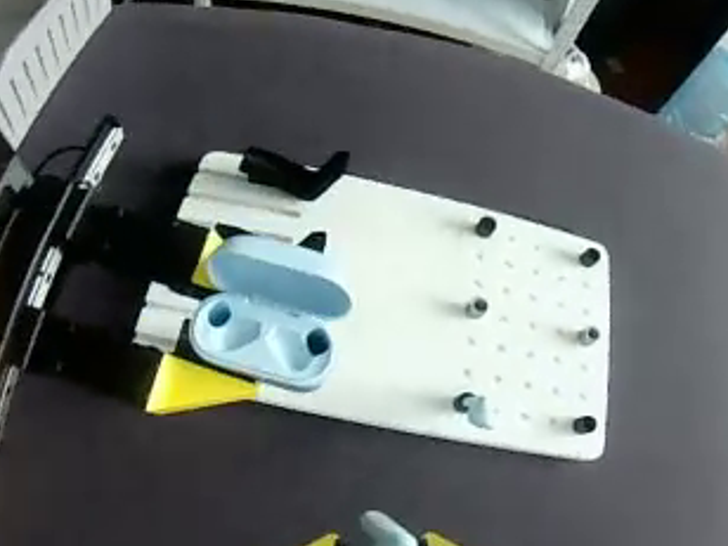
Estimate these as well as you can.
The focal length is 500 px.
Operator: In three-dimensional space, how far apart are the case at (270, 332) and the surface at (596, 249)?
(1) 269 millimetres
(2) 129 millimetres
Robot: 1
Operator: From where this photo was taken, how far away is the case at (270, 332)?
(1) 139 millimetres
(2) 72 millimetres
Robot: 1
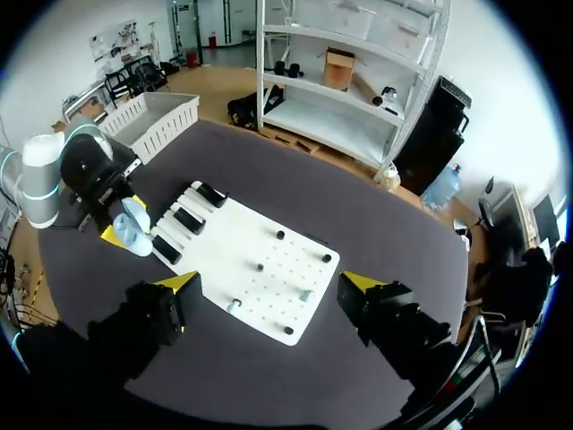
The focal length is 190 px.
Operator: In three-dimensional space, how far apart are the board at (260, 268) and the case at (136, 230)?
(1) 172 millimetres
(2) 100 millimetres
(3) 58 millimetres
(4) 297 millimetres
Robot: 1
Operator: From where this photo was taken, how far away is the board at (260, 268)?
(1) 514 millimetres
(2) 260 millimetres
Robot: 2
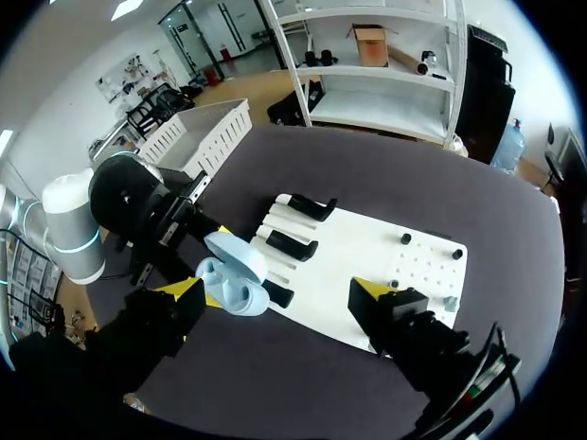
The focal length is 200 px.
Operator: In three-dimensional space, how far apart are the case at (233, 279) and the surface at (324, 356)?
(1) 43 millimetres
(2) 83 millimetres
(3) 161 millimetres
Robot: 3
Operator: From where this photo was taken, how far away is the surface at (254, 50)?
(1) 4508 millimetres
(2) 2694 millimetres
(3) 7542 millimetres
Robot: 2
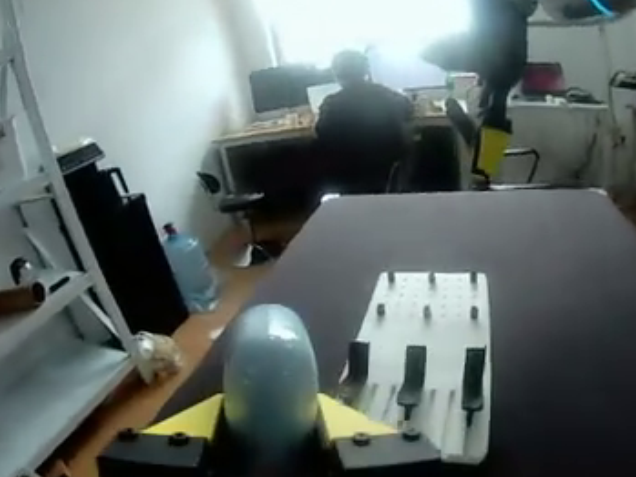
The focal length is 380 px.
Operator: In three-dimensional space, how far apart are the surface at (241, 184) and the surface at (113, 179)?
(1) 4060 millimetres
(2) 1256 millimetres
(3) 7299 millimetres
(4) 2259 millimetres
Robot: 2
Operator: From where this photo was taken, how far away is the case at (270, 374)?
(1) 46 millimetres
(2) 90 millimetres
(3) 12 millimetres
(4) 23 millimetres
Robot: 2
